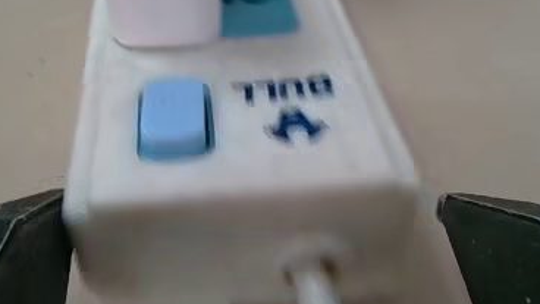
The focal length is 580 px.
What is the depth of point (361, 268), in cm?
10.0
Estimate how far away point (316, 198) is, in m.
0.089
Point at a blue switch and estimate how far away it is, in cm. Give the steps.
Position in the image: (170, 118)
Endpoints: (137, 119), (212, 119)
Size in the image = 212 − 137 = 75 px
Physical size ≈ 1.2 cm
Depth = focal length × physical size ÷ size in the image = 580 × 1.2 ÷ 75 = 9.3 cm
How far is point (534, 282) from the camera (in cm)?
7.6
